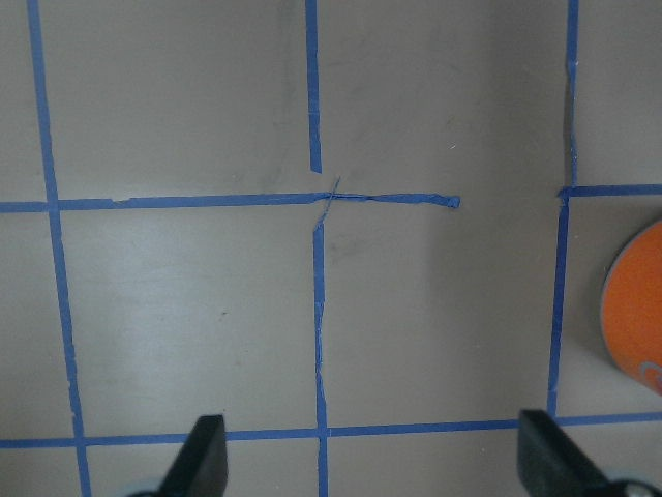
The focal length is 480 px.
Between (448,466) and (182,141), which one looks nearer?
(182,141)

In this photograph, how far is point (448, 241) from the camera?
467 mm

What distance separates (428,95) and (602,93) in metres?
0.165

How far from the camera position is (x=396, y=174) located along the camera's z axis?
454 millimetres

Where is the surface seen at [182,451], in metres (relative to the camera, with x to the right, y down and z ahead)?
(-0.038, 0.052, 0.123)

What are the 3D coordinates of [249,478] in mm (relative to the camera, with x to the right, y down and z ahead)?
(-86, 239, 501)

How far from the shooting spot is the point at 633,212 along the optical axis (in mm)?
470

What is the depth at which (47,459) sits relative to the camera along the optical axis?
1.600 feet

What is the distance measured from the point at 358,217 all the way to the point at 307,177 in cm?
6.1

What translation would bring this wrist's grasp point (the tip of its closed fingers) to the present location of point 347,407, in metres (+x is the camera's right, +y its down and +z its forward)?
(0.003, 0.103, 0.331)

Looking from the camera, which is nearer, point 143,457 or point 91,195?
point 91,195

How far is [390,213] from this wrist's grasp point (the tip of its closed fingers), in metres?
0.317

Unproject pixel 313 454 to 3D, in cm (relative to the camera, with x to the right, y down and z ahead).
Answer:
(-1.9, 21.2, 49.9)

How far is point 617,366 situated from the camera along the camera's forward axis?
1.630 feet

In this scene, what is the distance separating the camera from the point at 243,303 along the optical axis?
0.469m

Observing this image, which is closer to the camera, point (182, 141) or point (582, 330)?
point (182, 141)

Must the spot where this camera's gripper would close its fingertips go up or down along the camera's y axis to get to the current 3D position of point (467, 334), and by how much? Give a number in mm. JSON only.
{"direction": "down", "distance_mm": 28}

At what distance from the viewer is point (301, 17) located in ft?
1.401

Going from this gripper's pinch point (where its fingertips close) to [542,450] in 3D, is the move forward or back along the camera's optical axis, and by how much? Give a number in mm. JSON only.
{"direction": "back", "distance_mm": 33}

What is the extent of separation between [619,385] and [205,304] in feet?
1.425

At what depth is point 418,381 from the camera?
0.490 metres

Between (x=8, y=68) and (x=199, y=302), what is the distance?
0.879 ft

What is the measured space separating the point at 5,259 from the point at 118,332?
124 mm

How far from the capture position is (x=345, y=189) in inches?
17.90

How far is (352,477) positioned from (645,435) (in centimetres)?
31.9
